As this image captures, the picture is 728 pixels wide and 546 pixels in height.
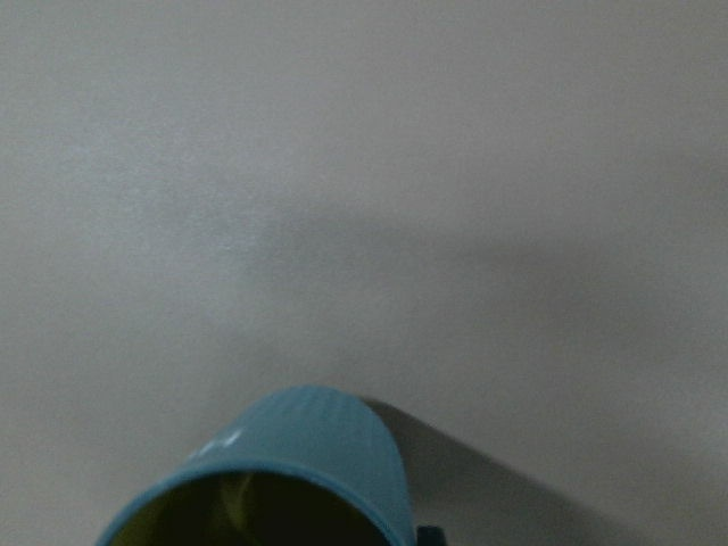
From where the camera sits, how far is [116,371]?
0.252m

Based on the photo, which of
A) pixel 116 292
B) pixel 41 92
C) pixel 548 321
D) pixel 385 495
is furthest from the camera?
pixel 41 92

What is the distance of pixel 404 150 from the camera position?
9.14 inches

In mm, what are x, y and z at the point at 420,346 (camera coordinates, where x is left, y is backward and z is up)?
(-23, -221, -32)

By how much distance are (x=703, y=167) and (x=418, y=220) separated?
0.370 feet

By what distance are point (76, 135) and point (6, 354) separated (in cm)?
11.8

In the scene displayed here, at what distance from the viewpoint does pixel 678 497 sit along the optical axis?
0.634 feet

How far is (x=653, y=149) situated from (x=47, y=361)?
0.964 ft

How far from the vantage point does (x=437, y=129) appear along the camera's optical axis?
23.0cm

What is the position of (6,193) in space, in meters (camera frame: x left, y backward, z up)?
(0.192, -0.280, 0.041)

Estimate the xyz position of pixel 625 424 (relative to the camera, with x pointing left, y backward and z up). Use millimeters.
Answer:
(-99, -200, -59)

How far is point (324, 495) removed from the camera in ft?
0.686

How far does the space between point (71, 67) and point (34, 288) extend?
4.66 inches

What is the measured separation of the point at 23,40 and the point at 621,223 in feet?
1.053

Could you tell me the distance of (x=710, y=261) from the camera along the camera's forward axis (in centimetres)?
20.0

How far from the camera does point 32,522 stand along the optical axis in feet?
0.833

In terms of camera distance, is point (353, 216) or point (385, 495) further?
point (353, 216)

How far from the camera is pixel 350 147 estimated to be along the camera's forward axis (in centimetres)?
23.8

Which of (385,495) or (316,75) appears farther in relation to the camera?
(316,75)

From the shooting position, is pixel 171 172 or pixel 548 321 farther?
pixel 171 172

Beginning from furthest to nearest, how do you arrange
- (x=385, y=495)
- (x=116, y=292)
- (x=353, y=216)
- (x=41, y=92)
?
(x=41, y=92), (x=116, y=292), (x=353, y=216), (x=385, y=495)

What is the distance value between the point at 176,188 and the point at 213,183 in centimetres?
1.9

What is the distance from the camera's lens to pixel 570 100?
0.716 feet
